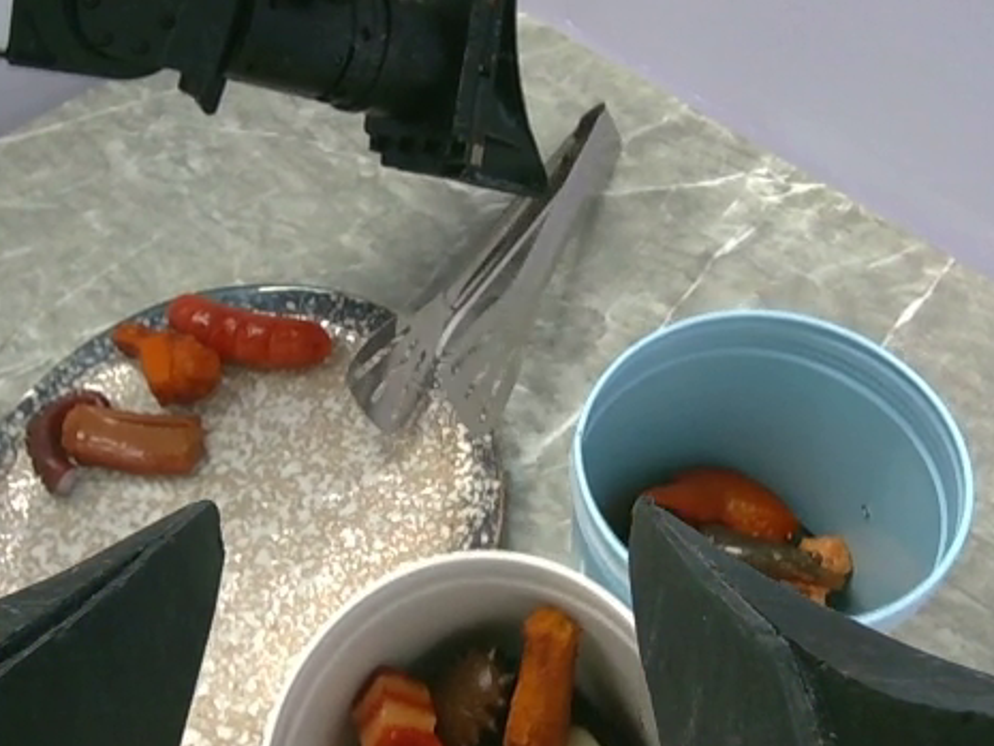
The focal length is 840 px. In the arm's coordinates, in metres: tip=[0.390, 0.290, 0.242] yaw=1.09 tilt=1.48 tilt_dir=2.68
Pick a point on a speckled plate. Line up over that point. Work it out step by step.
Speckled plate: at (332, 503)
Going straight down, the gripper lands at: (486, 719)
Gap right in the image ≈ -0.082 m
Gap up in the image ≈ 0.127 m
Image right, in the arm's axes = (cos(yaw), sin(yaw)) = (cos(1.09), sin(1.09)) = (0.462, 0.887)
Image up, in the arm's axes = (-sin(yaw), cos(yaw)) = (-0.887, 0.462)
Move = gap right * image right + gap up * image up = -0.082 * (0.462, 0.887) + 0.127 * (-0.887, 0.462) = (-0.151, -0.014) m
New position = tip + move = (0.390, 0.290) + (-0.151, -0.014) = (0.239, 0.276) m
Distance to move = sqrt((-0.151)^2 + (-0.014)^2) = 0.152 m
Lined up already (within 0.02 m)? 0.152 >= 0.02, so no
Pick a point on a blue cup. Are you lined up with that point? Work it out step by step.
Blue cup: at (787, 400)
Going straight down, the gripper lands at: (486, 719)
Gap right in the image ≈ 0.106 m
Gap up in the image ≈ 0.098 m
Image right, in the arm's axes = (cos(yaw), sin(yaw)) = (cos(1.09), sin(1.09)) = (0.462, 0.887)
Image up, in the arm's axes = (-sin(yaw), cos(yaw)) = (-0.887, 0.462)
Move = gap right * image right + gap up * image up = 0.106 * (0.462, 0.887) + 0.098 * (-0.887, 0.462) = (-0.038, 0.139) m
New position = tip + move = (0.390, 0.290) + (-0.038, 0.139) = (0.352, 0.429) m
Distance to move = sqrt((-0.038)^2 + 0.139^2) = 0.144 m
Lined up (within 0.02 m)? 0.144 >= 0.02, so no
